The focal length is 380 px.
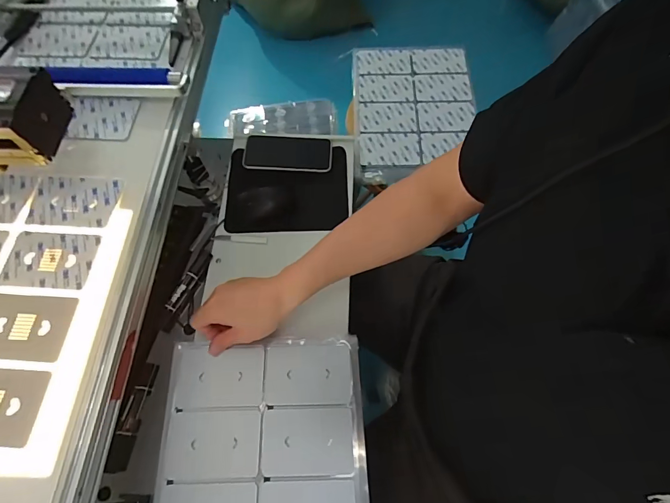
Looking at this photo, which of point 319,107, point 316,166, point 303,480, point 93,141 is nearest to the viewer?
point 303,480

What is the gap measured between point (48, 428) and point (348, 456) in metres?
0.334

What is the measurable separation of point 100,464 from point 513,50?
202.7cm

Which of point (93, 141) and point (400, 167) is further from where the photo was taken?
point (400, 167)

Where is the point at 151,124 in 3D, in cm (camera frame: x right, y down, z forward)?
(-27.3, -18.9, 56.3)

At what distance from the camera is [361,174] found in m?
0.735

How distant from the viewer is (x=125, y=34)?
0.640 m

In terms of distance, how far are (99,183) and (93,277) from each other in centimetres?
13.8

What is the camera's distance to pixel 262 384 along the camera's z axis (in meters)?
0.515

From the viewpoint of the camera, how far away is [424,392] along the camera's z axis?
0.528m

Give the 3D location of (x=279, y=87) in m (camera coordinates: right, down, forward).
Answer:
(-0.247, -0.725, 1.670)

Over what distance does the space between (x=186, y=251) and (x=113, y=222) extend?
0.154 m

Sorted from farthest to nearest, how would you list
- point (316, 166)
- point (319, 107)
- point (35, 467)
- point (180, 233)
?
point (319, 107)
point (316, 166)
point (180, 233)
point (35, 467)

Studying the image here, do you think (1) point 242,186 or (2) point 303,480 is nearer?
(2) point 303,480

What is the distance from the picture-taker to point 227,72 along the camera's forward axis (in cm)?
156.2

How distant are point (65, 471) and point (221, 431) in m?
0.168

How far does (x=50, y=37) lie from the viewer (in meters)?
0.646

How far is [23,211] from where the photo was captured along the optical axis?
49.9 centimetres

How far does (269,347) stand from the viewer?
0.533 m

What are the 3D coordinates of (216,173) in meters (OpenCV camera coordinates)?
(-0.218, -0.144, 0.696)

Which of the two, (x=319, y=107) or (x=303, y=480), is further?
(x=319, y=107)

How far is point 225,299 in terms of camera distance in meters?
0.492

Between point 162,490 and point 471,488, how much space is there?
38.1cm
